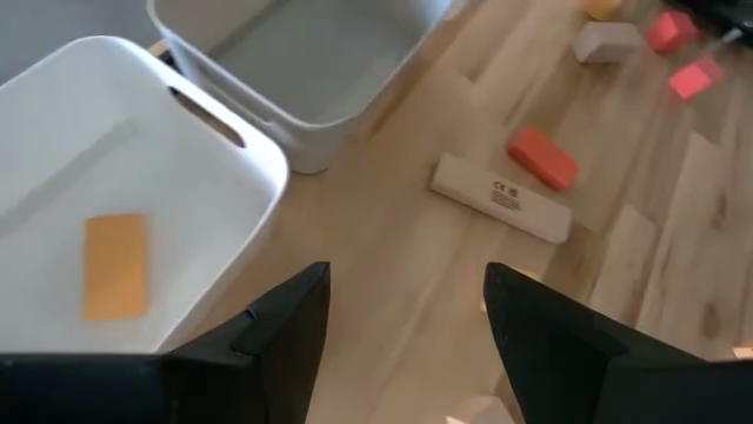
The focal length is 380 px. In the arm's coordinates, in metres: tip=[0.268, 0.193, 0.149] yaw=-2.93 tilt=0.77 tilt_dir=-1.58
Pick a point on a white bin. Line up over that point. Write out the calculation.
White bin: at (230, 166)
Going straight down, the gripper lands at: (346, 335)
Offset right in the picture ≈ -0.087 m
Offset up in the picture ≈ 0.110 m
Picture right, in the arm's axes = (cos(yaw), sin(yaw)) = (cos(-2.93), sin(-2.93)) = (-0.978, -0.210)
Picture up, in the arm's axes = (-sin(yaw), cos(yaw)) = (0.210, -0.978)
Move = offset right × picture right + offset up × picture up = -0.087 × (-0.978, -0.210) + 0.110 × (0.210, -0.978) = (0.108, -0.089) m
Target = tip + move = (0.268, 0.193) + (0.108, -0.089) = (0.376, 0.104) m
Length of the move = √(0.108² + (-0.089)²) = 0.140 m
Lined up already (within 0.02 m)? 0.140 ≥ 0.02, so no
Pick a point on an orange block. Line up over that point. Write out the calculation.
Orange block: at (115, 267)
Going straight down, the gripper lands at: (346, 335)
Offset right in the picture ≈ -0.139 m
Offset up in the picture ≈ 0.034 m
Picture right, in the arm's axes = (cos(yaw), sin(yaw)) = (cos(-2.93), sin(-2.93)) = (-0.978, -0.210)
Picture up, in the arm's axes = (-sin(yaw), cos(yaw)) = (0.210, -0.978)
Move = offset right × picture right + offset up × picture up = -0.139 × (-0.978, -0.210) + 0.034 × (0.210, -0.978) = (0.143, -0.004) m
Target = tip + move = (0.268, 0.193) + (0.143, -0.004) = (0.411, 0.189) m
Length of the move = √(0.143² + (-0.004)²) = 0.143 m
Lined up already (within 0.02 m)? 0.143 ≥ 0.02, so no
